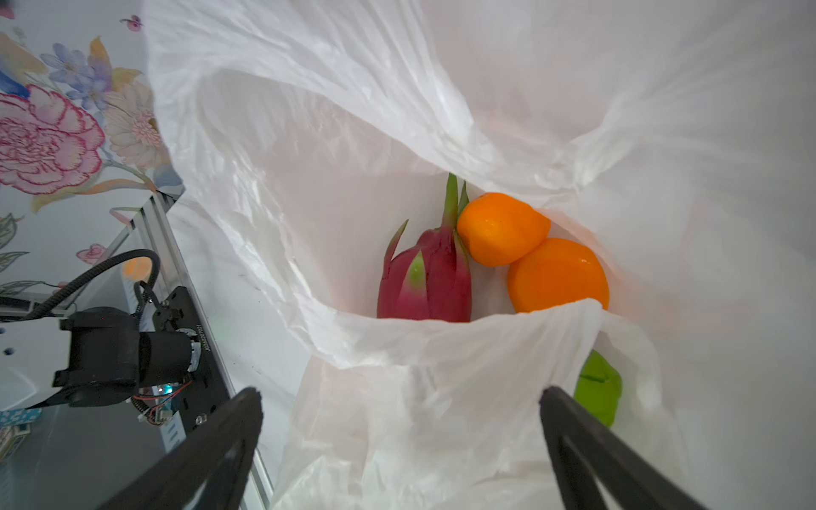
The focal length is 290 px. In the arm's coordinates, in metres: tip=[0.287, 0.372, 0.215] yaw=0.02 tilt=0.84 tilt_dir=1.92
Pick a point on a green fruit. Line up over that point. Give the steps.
Green fruit: at (598, 388)
Spot straight below the gripper: (467, 362)
Offset right in the image ≈ 0.093 m
Offset up in the image ≈ -0.011 m
Image right, in the arm's axes = (cos(yaw), sin(yaw)) = (cos(0.02), sin(0.02)) = (1.000, 0.020)
Image up, in the arm's axes = (-sin(yaw), cos(yaw)) = (-0.020, 1.000)
Move = offset right × image right + offset up × image up = 0.093 × (1.000, 0.020) + (-0.011) × (-0.020, 1.000) = (0.093, -0.009) m
New position = tip + move = (0.287, 0.372) + (0.093, -0.009) = (0.380, 0.363) m
Length of the move = √(0.093² + (-0.009)²) = 0.093 m
Lined up already (within 0.02 m)? 0.093 ≥ 0.02, so no
